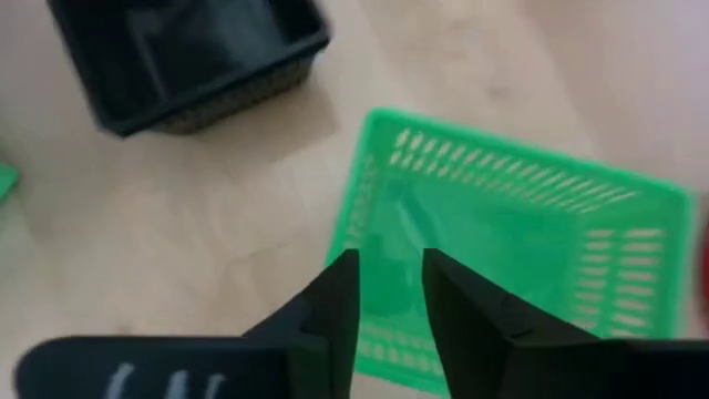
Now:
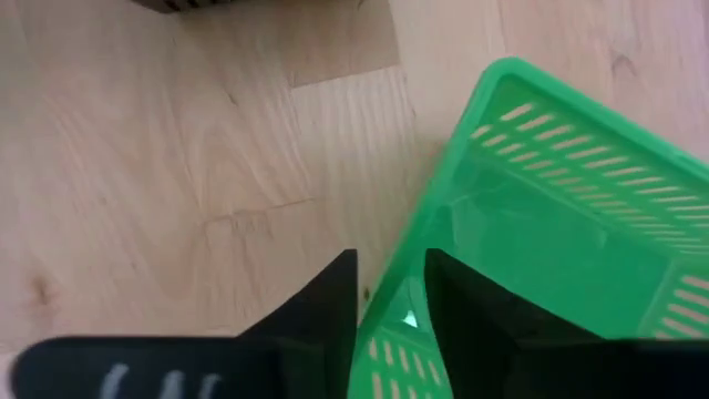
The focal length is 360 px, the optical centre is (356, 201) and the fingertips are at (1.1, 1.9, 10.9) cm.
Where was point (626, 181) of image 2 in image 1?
[507, 169]
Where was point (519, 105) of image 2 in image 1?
[399, 135]
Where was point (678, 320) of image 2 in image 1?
[592, 266]
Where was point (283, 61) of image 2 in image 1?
[263, 148]
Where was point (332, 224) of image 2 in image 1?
[319, 246]
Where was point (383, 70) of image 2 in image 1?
[331, 136]
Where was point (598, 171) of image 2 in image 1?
[488, 167]
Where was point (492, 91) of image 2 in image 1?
[370, 130]
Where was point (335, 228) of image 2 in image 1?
[321, 248]
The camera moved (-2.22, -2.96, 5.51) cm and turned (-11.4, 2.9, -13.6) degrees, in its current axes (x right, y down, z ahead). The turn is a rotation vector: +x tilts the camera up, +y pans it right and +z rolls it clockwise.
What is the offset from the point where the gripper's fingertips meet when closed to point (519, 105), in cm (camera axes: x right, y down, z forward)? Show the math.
Match in image 1: (399, 135)
Lens distortion: small
Corrected for the turn = (399, 135) rotated by (11.4, -2.9, 13.6) degrees = (406, 69)
Shift in x = 406 − 519 = -113 px
Pixels from centre = 406 − 356 = 50 px
Depth = (focal length × move right − pixels from centre × move ahead) ÷ shift = (360 × (-2.22) − 50 × 5.51) ÷ (-113) = (-799.2 − 275.5) ÷ (-113) = -1074.7 ÷ (-113) = 9.5 cm
Right of the camera = (x − centre x) × depth ÷ focal length = (519 − 356) × 9.5 ÷ 360 = 4.3 cm
Down from the camera = (y − centre y) × depth ÷ focal length = (105 − 201) × 9.5 ÷ 360 = -2.5 cm
Offset = (right, down, depth) − fingertips = (4.3, -2.5, 9.5) − (1.1, 1.9, 10.9) = (3.2, -4.4, -1.4) cm
Between the fingers? no
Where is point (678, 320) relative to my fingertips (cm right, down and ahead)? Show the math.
Match in image 1: (592, 266)
Lens distortion: small
Corrected for the turn = (592, 266) rotated by (11.4, -2.9, 13.6) degrees = (548, 242)
Shift in x = 548 − 678 = -130 px
Pixels from centre = 548 − 356 = 192 px
Depth = (focal length × move right − pixels from centre × move ahead) ÷ shift = (360 × (-2.22) − 192 × 5.51) ÷ (-130) = (-799.2 − 1057.92) ÷ (-130) = -1857.12 ÷ (-130) = 14.3 cm
Right of the camera = (x − centre x) × depth ÷ focal length = (678 − 356) × 14.3 ÷ 360 = 12.8 cm
Down from the camera = (y − centre y) × depth ÷ focal length = (320 − 201) × 14.3 ÷ 360 = 4.7 cm
Offset = (right, down, depth) − fingertips = (12.8, 4.7, 14.3) − (1.1, 1.9, 10.9) = (11.7, 2.8, 3.4) cm
Between the fingers? no
